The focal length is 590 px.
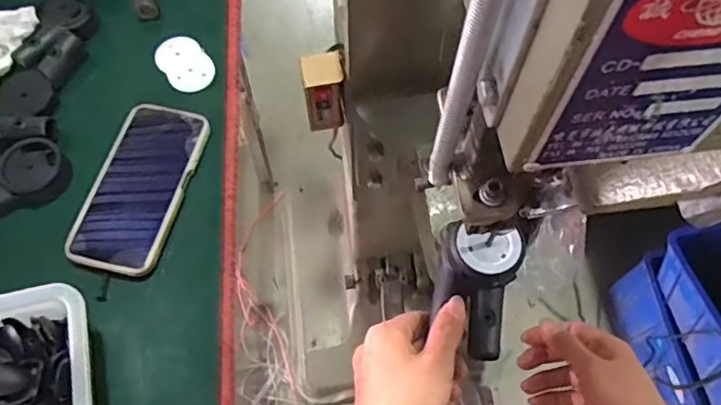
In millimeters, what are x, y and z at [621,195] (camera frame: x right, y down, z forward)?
(133, -3, 298)

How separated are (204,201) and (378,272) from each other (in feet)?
2.338

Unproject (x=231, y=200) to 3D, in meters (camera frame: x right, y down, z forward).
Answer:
(-0.124, -0.002, 0.574)

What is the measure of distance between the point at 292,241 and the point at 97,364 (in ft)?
2.979

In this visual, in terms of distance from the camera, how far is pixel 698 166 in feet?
0.889

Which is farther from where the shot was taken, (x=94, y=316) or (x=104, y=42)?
(x=104, y=42)

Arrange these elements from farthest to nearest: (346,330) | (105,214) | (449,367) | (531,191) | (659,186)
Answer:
(346,330)
(105,214)
(449,367)
(531,191)
(659,186)

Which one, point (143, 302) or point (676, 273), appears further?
point (676, 273)

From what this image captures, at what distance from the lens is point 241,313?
141.3 centimetres

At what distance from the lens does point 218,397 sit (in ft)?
1.609

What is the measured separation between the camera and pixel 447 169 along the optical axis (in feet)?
1.020

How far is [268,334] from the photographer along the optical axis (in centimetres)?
139.4

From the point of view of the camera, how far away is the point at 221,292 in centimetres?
52.5

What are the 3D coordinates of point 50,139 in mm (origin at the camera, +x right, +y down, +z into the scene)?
(-293, -60, 569)

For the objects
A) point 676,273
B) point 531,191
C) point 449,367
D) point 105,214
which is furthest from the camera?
point 676,273

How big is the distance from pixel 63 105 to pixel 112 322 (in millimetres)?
250

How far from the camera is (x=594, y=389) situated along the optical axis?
16.72 inches

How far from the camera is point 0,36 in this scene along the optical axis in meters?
0.611

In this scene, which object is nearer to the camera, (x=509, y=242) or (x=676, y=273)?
(x=509, y=242)

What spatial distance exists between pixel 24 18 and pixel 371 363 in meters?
0.517

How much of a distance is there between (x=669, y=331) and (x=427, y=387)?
37.98 inches

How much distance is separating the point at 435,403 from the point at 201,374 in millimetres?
215

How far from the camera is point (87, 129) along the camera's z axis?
624 millimetres
